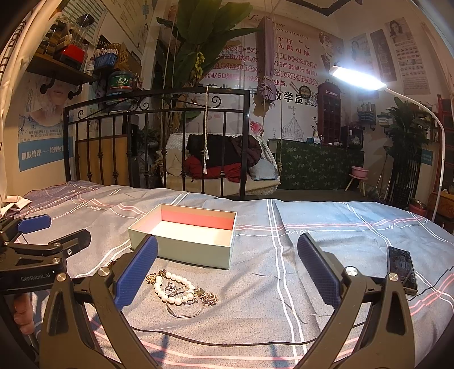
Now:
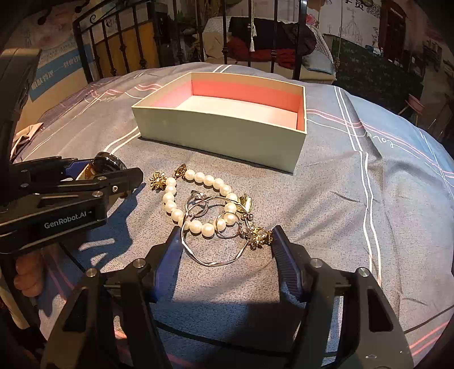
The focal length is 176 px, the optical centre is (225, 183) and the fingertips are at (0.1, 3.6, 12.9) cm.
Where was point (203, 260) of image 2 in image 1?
[177, 315]
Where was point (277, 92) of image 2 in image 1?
[217, 218]
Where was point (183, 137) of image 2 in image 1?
[162, 252]
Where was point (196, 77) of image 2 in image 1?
[164, 208]
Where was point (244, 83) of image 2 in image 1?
[196, 213]
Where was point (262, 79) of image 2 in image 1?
[207, 211]
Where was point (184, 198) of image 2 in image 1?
[164, 286]
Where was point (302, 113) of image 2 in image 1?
[233, 232]
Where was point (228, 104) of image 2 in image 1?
[186, 229]
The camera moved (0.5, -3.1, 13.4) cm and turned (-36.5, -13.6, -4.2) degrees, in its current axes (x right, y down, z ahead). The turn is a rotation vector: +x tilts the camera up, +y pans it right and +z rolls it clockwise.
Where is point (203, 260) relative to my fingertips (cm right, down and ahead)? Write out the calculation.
Same point in image 1: (177, 315)
Lens distortion: too large to triangulate
Estimated depth ≈ 11.0 cm
Right of the camera ≈ -1.5 cm
Down from the camera ≈ 5.2 cm
From the fingertips = (right, down, depth) − fingertips = (-1.5, 5.2, 11.0) − (0.1, 3.6, 12.9) = (-1.6, 1.6, -1.9) cm
Between the fingers? maybe
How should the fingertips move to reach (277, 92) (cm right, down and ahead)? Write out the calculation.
Same point in image 1: (217, 218)
Lens distortion: too large to triangulate
Estimated depth ≈ 24.1 cm
Right of the camera ≈ 8.1 cm
Down from the camera ≈ -14.4 cm
From the fingertips = (right, down, depth) − fingertips = (8.1, -14.4, 24.1) − (0.1, 3.6, 12.9) = (8.0, -18.0, 11.2) cm
Between the fingers? no
